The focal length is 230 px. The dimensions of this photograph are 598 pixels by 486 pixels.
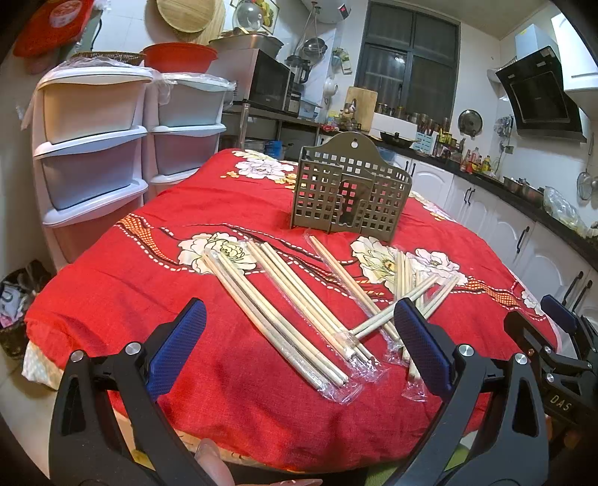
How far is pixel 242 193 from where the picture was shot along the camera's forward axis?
0.443 meters

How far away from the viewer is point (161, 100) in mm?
484

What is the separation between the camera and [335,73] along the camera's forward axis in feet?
6.456

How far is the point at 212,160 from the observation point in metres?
0.631

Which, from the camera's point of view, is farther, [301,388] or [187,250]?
[187,250]

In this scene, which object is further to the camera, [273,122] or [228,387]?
[273,122]

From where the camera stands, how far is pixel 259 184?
20.44 inches

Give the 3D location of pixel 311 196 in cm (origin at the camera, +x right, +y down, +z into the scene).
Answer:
(1.9, -6.3, 33.9)

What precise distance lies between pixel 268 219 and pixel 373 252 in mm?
167

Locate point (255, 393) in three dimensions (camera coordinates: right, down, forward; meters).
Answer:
(-0.028, 0.099, 0.121)

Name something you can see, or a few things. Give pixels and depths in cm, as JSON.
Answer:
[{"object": "red floral tablecloth", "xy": [187, 209], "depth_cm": 34.5}, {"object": "grey-green perforated utensil holder", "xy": [350, 193], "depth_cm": 33.0}]

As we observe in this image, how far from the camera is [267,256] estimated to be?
0.885 feet

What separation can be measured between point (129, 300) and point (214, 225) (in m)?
0.172

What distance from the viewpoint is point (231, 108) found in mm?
806

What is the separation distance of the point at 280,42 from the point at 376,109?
5.400 ft

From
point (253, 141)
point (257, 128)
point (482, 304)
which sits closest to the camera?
point (482, 304)

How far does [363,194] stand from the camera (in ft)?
1.078

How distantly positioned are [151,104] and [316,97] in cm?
181.7
